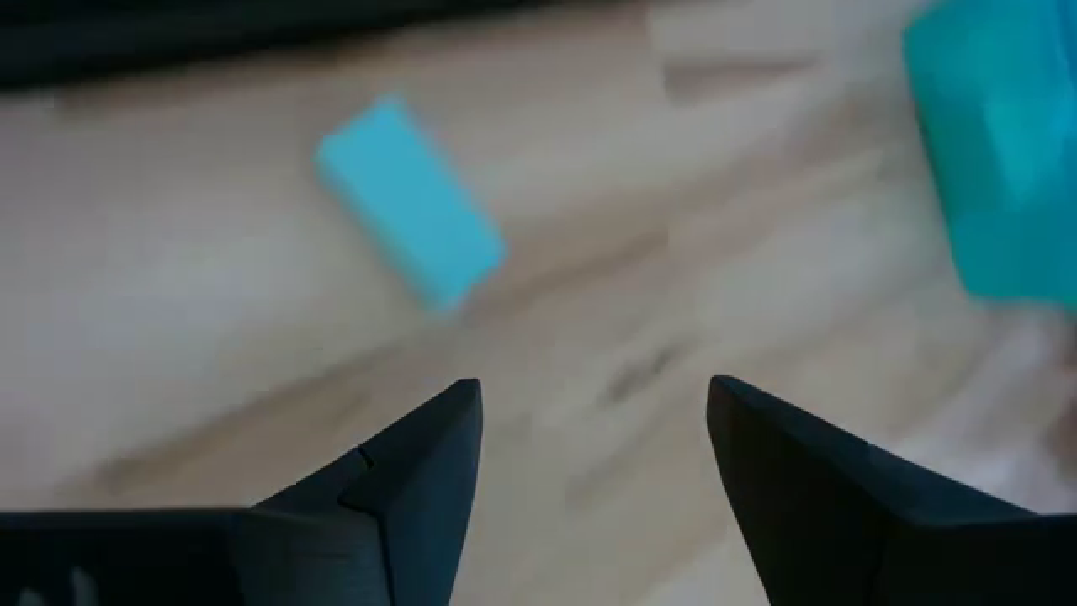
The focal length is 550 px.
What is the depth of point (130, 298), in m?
0.15
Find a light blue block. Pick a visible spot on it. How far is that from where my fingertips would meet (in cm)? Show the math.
Where the fingertips would meet: at (594, 404), depth ≈ 11.0 cm
Light blue block: at (413, 201), depth ≈ 16.6 cm
Forward = object depth - fingertip depth = 16.6 - 11.0 = 5.6 cm
Right of the fingertips ≈ -5.0 cm
Down from the fingertips ≈ -5.2 cm
Straight-line distance = √(forward² + right² + down²) = √(5.6² + (-5.0)² + (-5.2)²) = 9.1 cm
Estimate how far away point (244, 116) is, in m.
0.16
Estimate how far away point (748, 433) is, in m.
0.09
